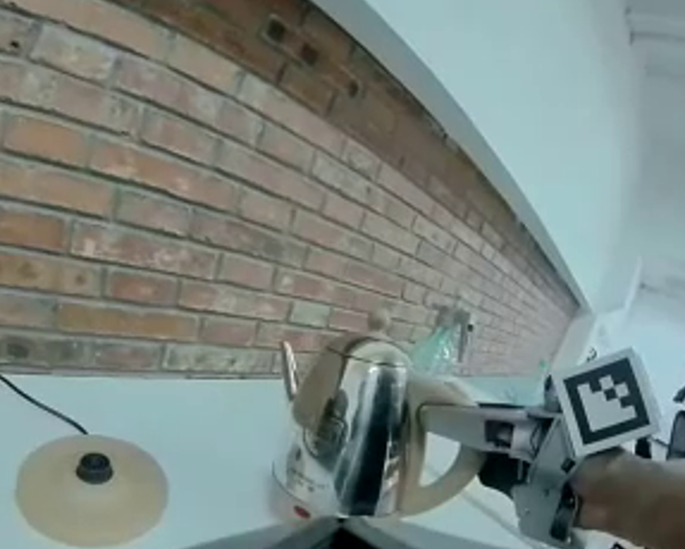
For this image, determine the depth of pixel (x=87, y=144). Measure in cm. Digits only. 43.5
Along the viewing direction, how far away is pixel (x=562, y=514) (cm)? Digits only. 22.4
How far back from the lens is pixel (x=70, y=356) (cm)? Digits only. 47.3
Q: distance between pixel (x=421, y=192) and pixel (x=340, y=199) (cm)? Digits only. 28.3
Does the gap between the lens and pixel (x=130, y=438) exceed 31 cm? Yep
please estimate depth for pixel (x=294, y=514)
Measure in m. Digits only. 0.379
